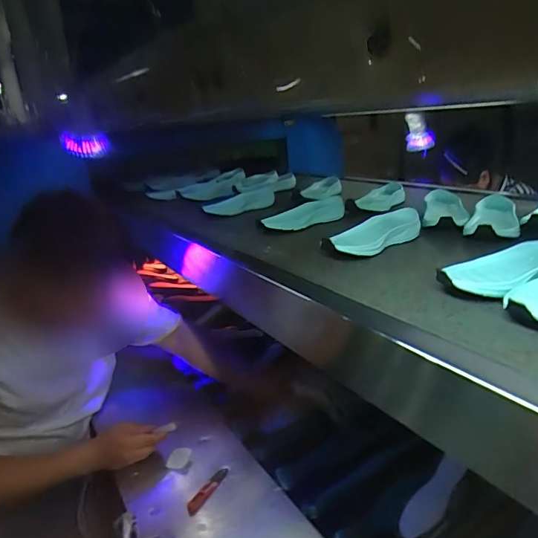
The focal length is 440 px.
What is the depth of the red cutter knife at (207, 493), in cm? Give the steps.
Opposite edges: (228, 467), (188, 514)
Actual size parallel to the image plane ≈ 11.2 cm
Size in the image = √((228 - 188)² + (514 - 467)²) = 62 px
Distance from the camera = focal length × actual size / size in the image = 440 × 11.2 / 62 = 79.5 cm
